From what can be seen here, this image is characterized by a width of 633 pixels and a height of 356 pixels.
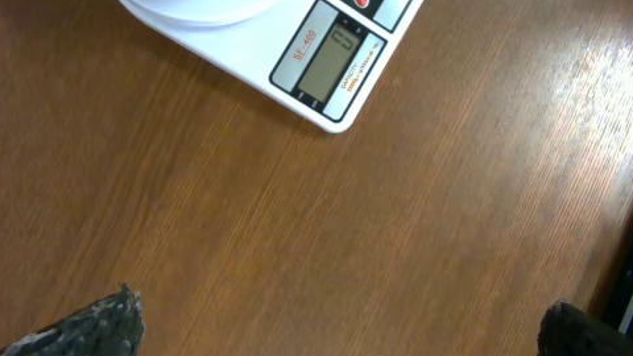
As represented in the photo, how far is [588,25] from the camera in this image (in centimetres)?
30.8

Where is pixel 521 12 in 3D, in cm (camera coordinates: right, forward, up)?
(15.4, 30.7, 12.4)

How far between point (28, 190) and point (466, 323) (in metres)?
0.311

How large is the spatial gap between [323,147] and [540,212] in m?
0.164

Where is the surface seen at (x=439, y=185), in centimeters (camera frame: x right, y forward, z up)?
(8.8, 30.0, -0.5)

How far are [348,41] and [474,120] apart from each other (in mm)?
106

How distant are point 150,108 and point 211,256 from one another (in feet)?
0.358

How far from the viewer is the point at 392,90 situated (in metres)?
0.303

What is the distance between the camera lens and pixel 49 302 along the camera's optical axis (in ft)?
0.962

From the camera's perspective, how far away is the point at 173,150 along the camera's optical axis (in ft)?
0.982

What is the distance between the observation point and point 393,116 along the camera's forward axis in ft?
0.991

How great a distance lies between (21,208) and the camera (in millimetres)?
296

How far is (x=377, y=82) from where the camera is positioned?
11.92 inches

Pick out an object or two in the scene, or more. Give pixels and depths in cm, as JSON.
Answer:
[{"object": "scale", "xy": [322, 25], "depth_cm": 28.4}]

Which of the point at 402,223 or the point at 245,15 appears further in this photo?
the point at 402,223

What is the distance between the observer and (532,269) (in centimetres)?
29.8
